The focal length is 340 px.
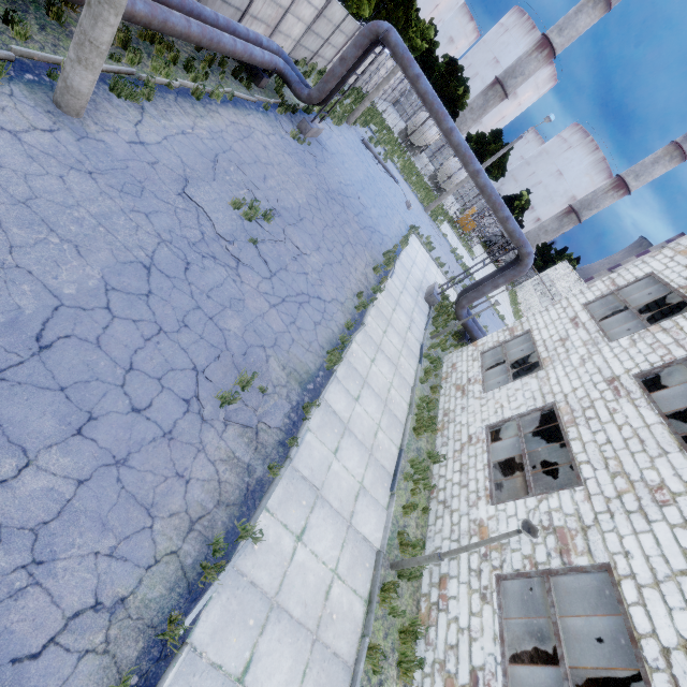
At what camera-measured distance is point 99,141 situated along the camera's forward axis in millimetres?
7047

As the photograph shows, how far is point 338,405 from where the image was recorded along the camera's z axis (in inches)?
345

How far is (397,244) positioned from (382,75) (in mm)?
28698

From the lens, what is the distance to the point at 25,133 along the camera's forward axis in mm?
5930

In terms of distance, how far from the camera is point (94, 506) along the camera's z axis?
14.2 ft

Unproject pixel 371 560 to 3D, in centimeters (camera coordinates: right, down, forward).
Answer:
(60, 459, 725)

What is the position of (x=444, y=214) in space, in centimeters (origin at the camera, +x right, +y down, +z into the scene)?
(1069, -1363, 3619)

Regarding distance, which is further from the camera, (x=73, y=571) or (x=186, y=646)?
(x=186, y=646)

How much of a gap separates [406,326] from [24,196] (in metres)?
12.1

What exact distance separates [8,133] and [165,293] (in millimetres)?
3454

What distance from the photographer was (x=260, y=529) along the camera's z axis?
206 inches

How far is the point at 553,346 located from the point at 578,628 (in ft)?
33.8

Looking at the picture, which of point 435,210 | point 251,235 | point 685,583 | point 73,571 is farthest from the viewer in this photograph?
point 435,210

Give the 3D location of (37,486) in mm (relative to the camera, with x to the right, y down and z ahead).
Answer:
(-3579, 1674, 4012)

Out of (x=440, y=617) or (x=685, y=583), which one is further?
(x=440, y=617)

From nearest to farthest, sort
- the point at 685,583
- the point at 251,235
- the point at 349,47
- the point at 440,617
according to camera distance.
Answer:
the point at 685,583
the point at 440,617
the point at 251,235
the point at 349,47

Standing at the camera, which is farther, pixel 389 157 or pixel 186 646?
pixel 389 157

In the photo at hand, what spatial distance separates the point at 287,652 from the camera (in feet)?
17.0

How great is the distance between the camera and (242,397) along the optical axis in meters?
6.24

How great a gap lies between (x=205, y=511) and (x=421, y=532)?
599 cm

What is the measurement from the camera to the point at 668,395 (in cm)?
1393

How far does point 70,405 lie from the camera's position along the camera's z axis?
461 centimetres

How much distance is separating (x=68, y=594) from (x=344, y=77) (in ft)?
62.1
